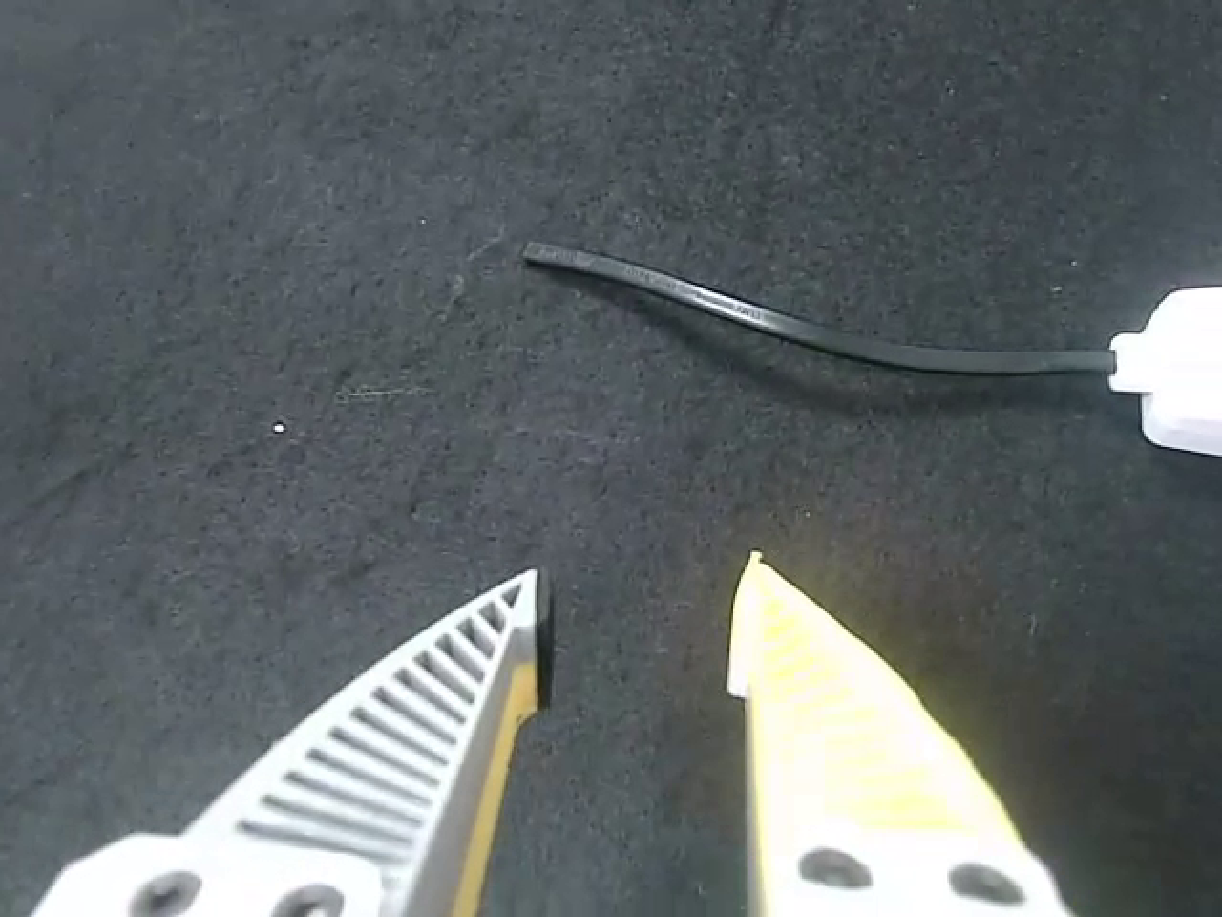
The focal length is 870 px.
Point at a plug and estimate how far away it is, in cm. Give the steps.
Location: (1169, 363)
Edges: (1165, 298), (1165, 446)
Span in the image = 446 − 298 = 148 px
True span ≈ 2.9 cm
Distance from the camera = focal length × true span / span in the image = 870 × 2.9 / 148 = 17.0 cm
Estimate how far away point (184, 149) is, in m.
0.226
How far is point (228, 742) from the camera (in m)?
0.177
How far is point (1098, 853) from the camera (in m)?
0.155
